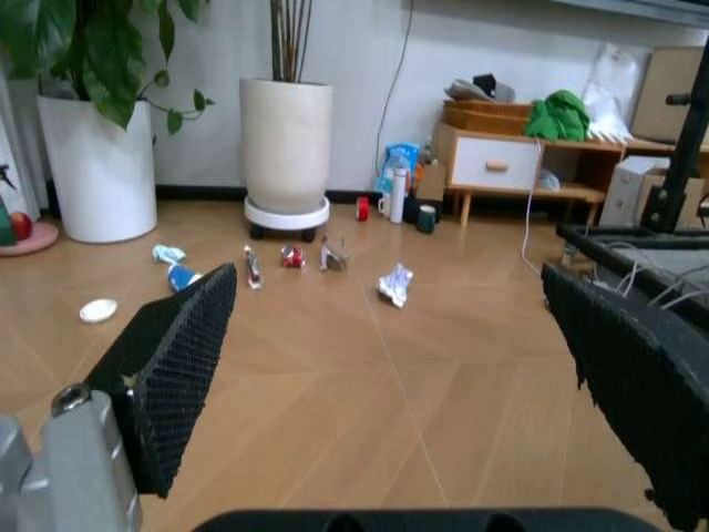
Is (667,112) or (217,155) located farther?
(667,112)

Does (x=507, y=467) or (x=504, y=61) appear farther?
(x=504, y=61)

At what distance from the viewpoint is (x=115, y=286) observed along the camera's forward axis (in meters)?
1.154

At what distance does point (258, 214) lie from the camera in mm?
1517

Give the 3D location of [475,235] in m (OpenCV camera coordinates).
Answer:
(0.671, -0.123, 1.887)

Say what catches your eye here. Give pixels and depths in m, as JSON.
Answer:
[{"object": "paper", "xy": [393, 285], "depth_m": 1.255}]

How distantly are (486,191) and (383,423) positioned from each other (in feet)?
4.601

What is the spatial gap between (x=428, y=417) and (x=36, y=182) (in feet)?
5.688

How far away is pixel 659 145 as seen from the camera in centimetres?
202.8

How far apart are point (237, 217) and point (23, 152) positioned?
842 mm

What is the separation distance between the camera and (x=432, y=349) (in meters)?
1.053

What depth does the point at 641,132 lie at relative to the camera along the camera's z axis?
2271 mm

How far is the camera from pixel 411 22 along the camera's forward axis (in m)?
1.907

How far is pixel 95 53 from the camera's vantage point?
116.8 cm

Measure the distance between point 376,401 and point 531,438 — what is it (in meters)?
0.370

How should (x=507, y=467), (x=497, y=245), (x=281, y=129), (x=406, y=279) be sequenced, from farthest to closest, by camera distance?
(x=497, y=245) → (x=281, y=129) → (x=406, y=279) → (x=507, y=467)

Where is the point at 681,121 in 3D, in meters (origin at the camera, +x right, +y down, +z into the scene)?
(2.014, -0.656, 2.109)

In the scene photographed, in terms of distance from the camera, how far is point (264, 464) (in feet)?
2.303
